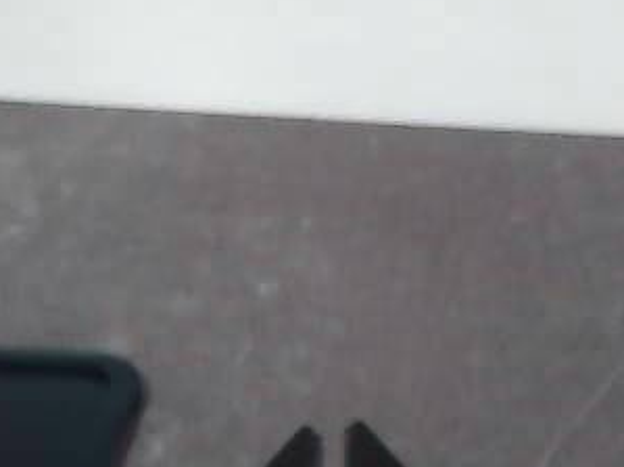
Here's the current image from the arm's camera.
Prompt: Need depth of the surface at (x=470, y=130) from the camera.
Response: Approximately 70.0cm.

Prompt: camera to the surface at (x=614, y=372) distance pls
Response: Approximately 42.2cm.

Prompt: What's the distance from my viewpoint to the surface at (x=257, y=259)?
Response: Approximately 50.8cm.

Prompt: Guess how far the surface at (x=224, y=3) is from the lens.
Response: Approximately 68.2cm.

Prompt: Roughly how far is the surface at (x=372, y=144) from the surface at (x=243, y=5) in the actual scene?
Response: Approximately 13.9cm.

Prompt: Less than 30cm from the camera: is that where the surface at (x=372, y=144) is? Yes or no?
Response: No.

